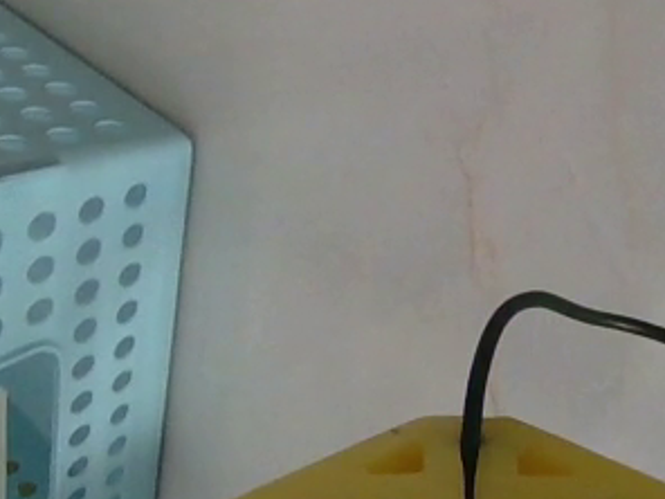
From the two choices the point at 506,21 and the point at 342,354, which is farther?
the point at 342,354

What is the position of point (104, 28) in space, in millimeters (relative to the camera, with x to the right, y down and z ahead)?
(-77, -76, 310)

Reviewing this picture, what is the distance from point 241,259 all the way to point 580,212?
0.128 meters

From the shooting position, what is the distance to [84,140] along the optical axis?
269 mm

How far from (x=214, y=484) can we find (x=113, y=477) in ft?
0.118

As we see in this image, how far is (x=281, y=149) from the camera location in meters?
0.259

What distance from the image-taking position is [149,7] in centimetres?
28.7

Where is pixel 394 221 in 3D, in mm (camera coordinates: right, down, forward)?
(17, -8, 234)

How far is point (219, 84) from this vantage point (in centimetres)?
27.2

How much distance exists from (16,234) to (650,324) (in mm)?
166

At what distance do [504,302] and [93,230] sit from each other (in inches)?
4.97

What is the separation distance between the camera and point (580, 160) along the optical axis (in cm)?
18.7

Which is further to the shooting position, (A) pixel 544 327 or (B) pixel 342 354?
(B) pixel 342 354

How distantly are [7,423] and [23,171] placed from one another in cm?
8.9

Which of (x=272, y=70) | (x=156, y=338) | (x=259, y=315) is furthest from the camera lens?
(x=156, y=338)

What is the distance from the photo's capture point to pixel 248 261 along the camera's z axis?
0.287m

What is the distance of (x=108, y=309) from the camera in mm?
294

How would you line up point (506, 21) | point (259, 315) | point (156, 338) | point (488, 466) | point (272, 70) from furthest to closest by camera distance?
point (156, 338)
point (259, 315)
point (272, 70)
point (506, 21)
point (488, 466)

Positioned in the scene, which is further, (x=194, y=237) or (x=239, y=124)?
(x=194, y=237)

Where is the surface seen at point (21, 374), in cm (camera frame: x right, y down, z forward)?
(-9.3, 3.7, 29.1)

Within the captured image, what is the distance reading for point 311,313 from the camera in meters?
0.271

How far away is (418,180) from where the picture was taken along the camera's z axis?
224mm
